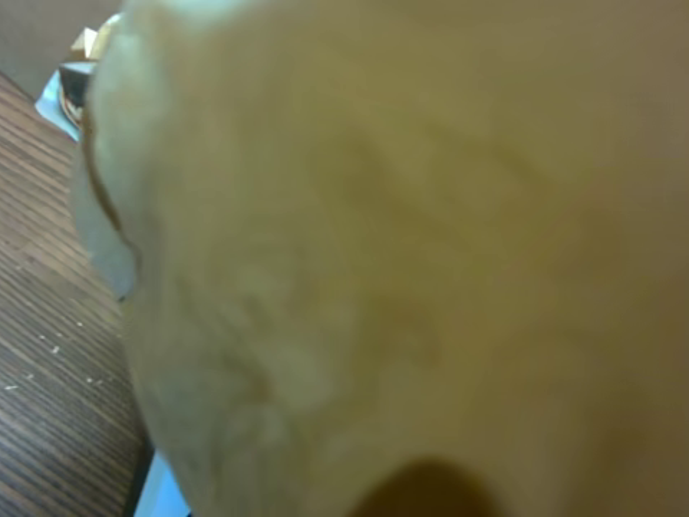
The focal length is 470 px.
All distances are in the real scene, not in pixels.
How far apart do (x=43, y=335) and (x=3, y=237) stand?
57 mm

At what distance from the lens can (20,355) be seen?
197 millimetres

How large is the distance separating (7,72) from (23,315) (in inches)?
6.60

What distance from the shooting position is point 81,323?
0.219 metres

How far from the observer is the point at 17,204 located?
233 mm

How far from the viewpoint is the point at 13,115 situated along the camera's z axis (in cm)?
25.9

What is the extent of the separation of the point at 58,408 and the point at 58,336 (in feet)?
0.112

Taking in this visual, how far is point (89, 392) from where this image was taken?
0.672 feet

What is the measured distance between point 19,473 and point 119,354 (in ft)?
0.206

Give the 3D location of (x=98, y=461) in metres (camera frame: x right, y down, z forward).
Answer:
(-0.106, 0.088, 0.193)

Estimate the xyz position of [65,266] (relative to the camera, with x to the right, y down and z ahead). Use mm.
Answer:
(-144, 4, 229)

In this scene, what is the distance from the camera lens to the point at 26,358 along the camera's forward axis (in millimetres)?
198

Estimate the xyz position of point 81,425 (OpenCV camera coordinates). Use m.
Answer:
(-0.116, 0.073, 0.196)

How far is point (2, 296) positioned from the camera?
0.205 meters

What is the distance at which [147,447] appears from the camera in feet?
0.676

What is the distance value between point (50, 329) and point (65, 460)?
0.060 metres

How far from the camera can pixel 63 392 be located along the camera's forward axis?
7.83 inches
